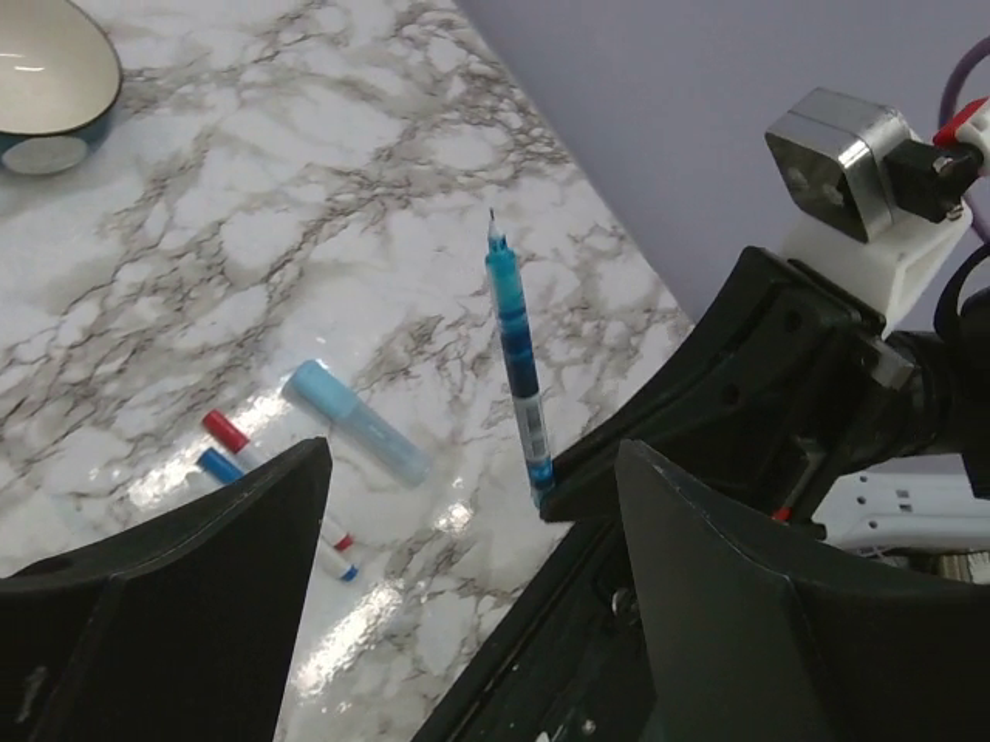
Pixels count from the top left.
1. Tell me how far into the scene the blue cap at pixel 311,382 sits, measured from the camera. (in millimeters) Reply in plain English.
I'd say 411 mm.
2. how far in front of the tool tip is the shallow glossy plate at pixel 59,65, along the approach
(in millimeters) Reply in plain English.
Looks like 305 mm.
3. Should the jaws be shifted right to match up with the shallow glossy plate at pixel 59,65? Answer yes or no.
No
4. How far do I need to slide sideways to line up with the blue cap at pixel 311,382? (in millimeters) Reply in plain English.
121 mm to the left, roughly.
